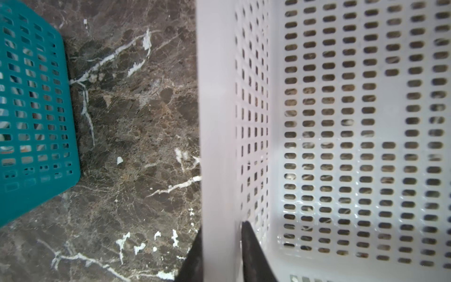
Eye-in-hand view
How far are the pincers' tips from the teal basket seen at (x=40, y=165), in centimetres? 21.0 cm
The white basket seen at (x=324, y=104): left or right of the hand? right
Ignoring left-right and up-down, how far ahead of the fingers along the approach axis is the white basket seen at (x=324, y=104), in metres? 0.081 m
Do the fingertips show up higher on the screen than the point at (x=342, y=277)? yes
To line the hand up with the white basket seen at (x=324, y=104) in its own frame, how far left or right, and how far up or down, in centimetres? right 9.4 cm; up 5.1 cm
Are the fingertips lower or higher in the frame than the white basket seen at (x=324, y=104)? lower
